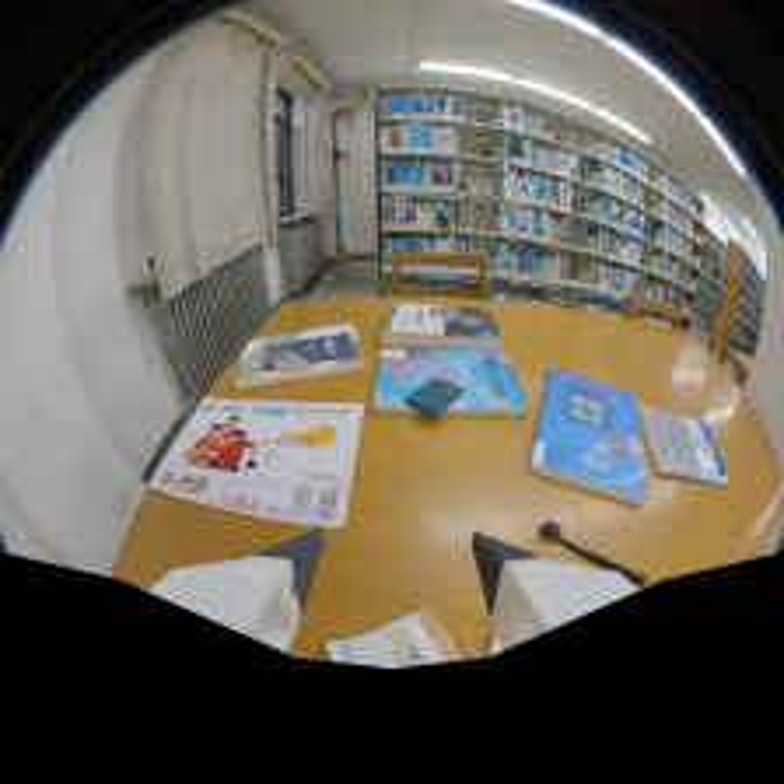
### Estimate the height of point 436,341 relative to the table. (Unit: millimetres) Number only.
16

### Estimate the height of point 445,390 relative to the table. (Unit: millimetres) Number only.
18

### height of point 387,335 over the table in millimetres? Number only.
19

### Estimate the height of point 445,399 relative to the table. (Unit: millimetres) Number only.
17

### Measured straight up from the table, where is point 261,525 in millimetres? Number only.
0

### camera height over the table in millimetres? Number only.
313

